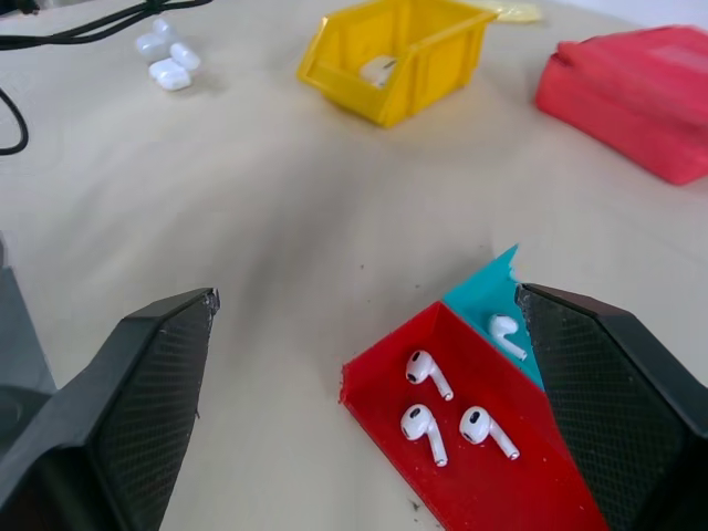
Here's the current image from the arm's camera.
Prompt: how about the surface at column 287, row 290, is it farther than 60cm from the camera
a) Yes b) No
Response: b) No

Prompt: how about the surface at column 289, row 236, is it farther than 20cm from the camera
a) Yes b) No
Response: a) Yes

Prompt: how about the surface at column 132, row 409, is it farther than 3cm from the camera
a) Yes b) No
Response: a) Yes

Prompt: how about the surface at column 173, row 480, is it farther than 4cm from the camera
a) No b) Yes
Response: b) Yes

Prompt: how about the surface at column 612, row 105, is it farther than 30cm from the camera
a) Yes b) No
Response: a) Yes

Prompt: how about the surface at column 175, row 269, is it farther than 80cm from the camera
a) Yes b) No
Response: b) No

